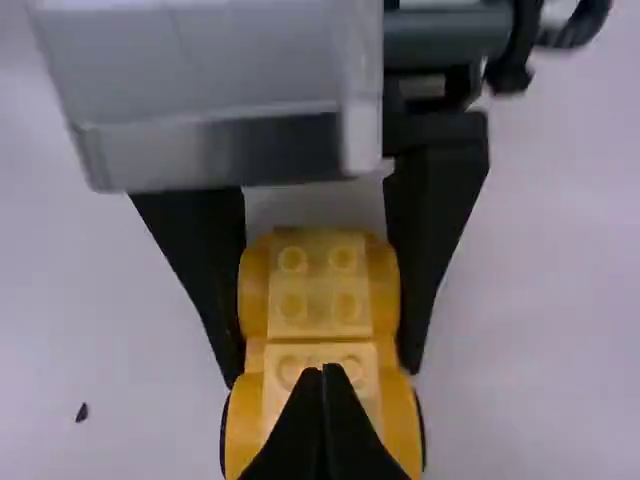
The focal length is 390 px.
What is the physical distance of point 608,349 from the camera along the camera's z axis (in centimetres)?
15.3

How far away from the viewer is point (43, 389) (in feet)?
0.493

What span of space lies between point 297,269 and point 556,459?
0.366 feet

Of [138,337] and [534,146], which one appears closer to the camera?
[138,337]

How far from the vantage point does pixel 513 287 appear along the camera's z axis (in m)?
0.167

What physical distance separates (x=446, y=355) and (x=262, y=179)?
0.115 metres

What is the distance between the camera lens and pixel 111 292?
170 mm

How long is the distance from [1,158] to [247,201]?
5.57 inches

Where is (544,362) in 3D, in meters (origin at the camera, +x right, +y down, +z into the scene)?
(0.087, 0.046, 0.151)

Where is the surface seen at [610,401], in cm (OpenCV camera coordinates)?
(10.7, 5.8, 14.4)

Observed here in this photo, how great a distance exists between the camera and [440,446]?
0.452ft

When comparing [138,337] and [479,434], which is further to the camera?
[138,337]

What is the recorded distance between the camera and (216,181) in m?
0.073

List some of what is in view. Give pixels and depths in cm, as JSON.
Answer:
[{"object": "vehicle", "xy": [320, 284], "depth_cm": 12.8}]

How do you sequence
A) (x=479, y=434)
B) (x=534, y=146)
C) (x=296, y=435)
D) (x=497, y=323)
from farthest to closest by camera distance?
(x=534, y=146) > (x=497, y=323) > (x=479, y=434) > (x=296, y=435)

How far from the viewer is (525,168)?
0.658 feet

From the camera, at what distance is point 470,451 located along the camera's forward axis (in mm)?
137
